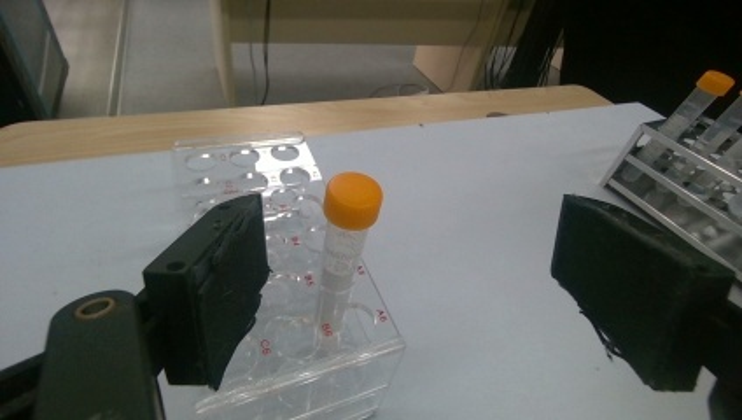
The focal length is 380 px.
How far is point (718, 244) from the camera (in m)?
0.32
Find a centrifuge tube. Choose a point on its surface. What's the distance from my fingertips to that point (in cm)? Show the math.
Where the fingertips would meet: at (404, 216), depth ≈ 11.2 cm
Centrifuge tube: at (354, 196), depth ≈ 13.5 cm
Forward = object depth - fingertip depth = 13.5 - 11.2 = 2.3 cm
Right of the fingertips ≈ -1.6 cm
Down from the fingertips ≈ -0.7 cm
Total distance = √(forward² + right² + down²) = √(2.3² + (-1.6)² + (-0.7)²) = 2.9 cm
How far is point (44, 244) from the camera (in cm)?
24.2
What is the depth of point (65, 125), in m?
0.36
